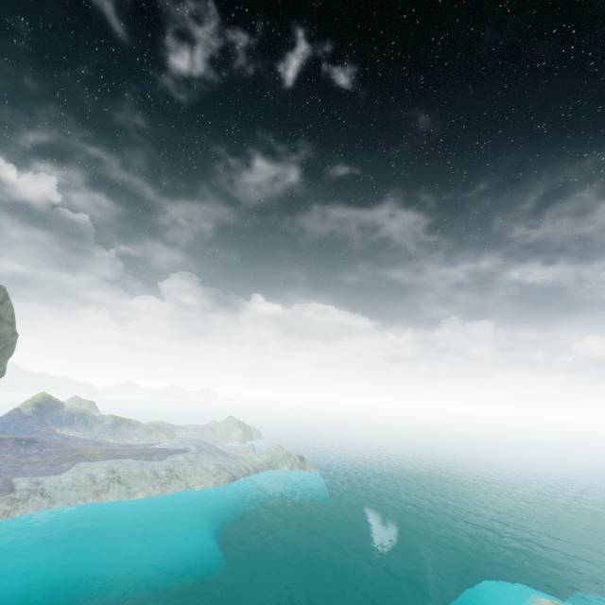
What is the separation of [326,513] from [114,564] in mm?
34686

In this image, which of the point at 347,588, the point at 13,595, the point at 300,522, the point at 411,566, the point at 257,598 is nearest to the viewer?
the point at 13,595

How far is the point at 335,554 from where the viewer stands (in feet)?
150

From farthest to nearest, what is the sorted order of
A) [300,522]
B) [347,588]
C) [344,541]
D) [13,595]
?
[300,522]
[344,541]
[347,588]
[13,595]

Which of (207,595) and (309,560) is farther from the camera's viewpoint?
(309,560)

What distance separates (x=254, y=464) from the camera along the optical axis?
55312 mm

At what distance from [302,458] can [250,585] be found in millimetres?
23956

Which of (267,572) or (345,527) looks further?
(345,527)

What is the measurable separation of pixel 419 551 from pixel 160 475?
43.0 meters

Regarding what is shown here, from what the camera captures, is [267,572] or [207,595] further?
[267,572]

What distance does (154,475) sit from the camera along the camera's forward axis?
42.6 metres

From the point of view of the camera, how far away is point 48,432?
5259 cm

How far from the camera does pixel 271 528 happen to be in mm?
49125

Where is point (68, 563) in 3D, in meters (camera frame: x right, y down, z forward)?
(-20.50, 22.90, 26.50)

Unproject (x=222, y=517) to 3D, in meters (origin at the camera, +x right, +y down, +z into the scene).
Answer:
(-11.02, 29.66, 41.72)

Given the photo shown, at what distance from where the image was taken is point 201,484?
43.9m

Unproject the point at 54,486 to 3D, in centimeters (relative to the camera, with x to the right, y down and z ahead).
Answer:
(-2910, 2156, 3547)

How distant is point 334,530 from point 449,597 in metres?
17.6

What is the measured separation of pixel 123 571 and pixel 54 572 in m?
5.34

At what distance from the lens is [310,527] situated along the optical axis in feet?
165

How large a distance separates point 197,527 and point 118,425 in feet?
135

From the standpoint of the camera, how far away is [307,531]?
4969 cm

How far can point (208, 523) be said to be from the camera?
37.3 meters
